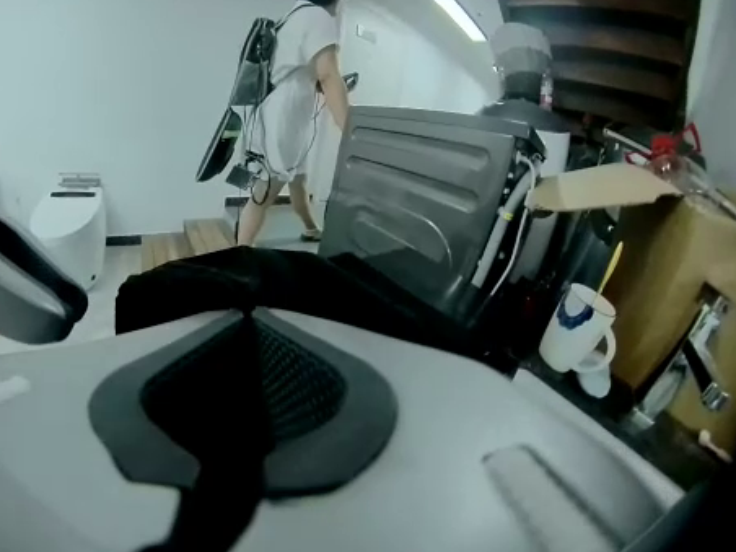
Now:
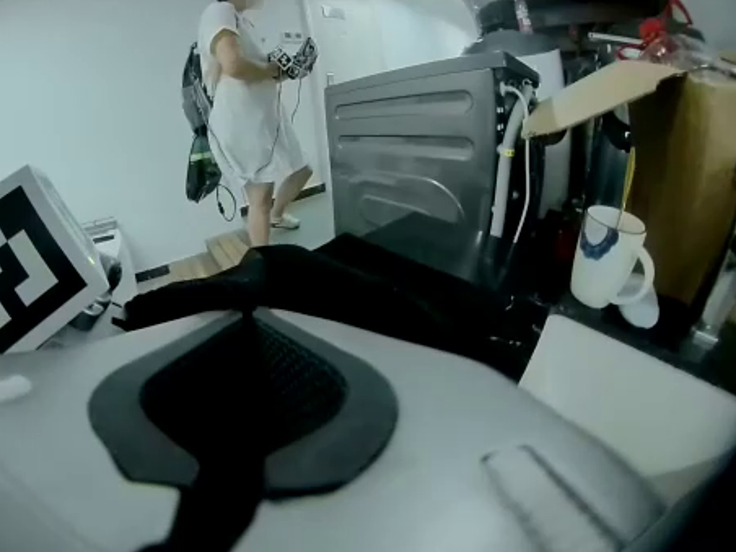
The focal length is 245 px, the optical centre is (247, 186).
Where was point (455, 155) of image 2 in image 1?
[456, 204]
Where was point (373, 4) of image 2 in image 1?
[406, 37]
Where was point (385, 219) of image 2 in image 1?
[377, 246]
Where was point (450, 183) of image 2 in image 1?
[444, 228]
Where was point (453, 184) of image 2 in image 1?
[446, 230]
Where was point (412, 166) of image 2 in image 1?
[412, 203]
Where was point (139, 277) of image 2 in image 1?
[109, 241]
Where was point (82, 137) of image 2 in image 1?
[88, 87]
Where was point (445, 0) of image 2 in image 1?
[473, 54]
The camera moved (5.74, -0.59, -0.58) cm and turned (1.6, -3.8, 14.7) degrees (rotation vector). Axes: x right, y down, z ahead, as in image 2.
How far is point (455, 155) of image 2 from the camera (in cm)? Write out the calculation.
In image 1: (456, 204)
Lens distortion: too large to triangulate
Depth ≈ 42.6 cm
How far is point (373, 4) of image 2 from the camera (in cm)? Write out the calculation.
In image 1: (406, 37)
Lens distortion: too large to triangulate
Depth ≈ 230.9 cm
